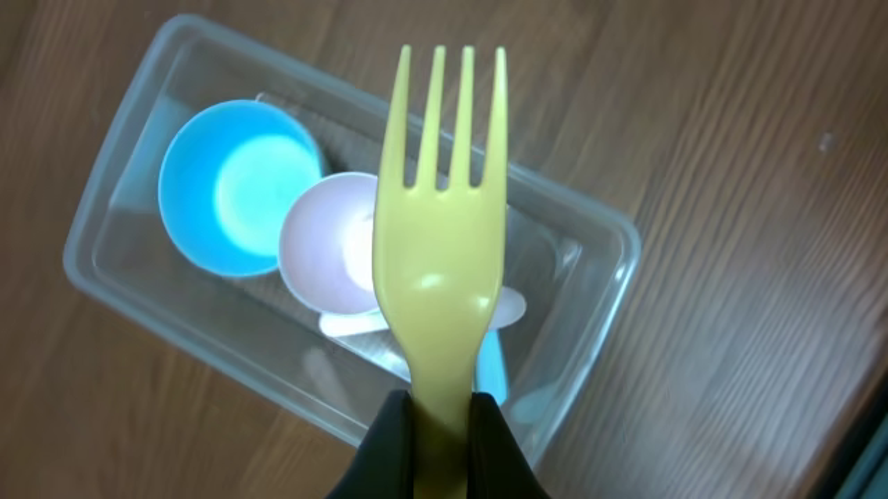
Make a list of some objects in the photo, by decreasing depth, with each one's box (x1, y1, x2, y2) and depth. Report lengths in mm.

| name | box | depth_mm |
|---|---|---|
| blue cup | [158, 100, 323, 277] | 355 |
| clear plastic container | [64, 15, 640, 466] | 340 |
| light purple cup | [279, 172, 379, 315] | 237 |

